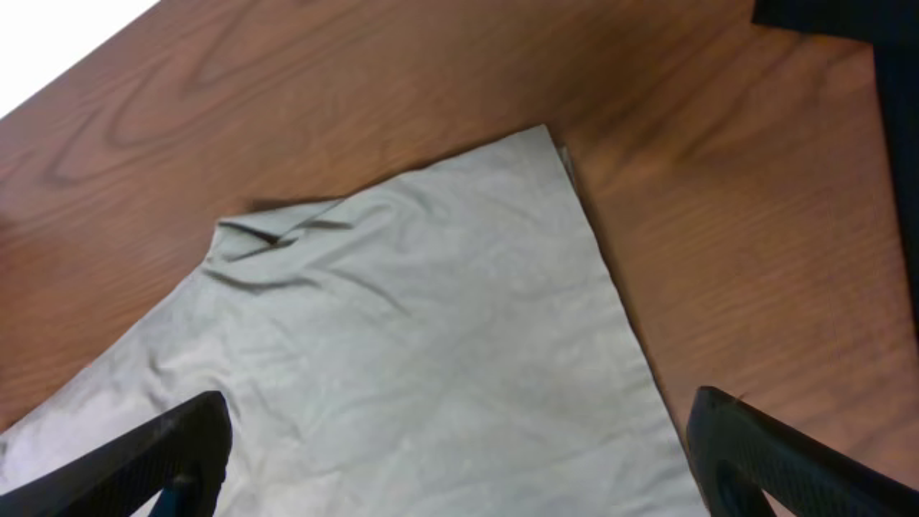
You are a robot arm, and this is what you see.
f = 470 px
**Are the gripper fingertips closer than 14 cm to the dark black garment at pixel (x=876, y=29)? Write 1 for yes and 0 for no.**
0

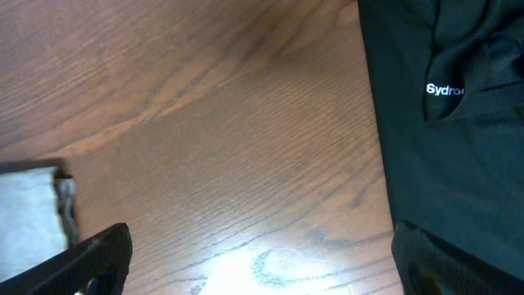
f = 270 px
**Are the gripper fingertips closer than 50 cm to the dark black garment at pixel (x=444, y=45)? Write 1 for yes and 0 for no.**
1

